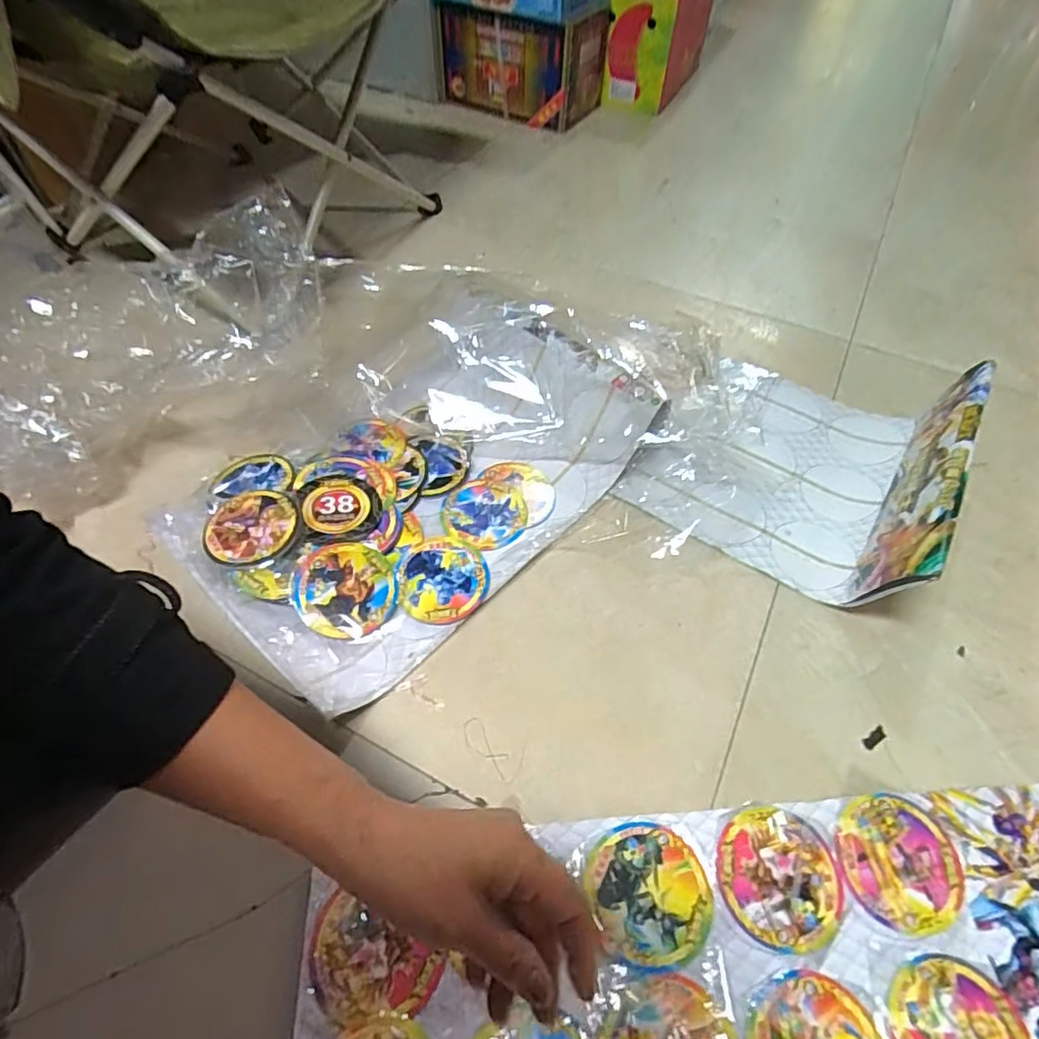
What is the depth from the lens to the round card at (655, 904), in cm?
45.3
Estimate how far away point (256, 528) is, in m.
0.605
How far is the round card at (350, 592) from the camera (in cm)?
58.3
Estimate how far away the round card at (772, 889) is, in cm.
46.3
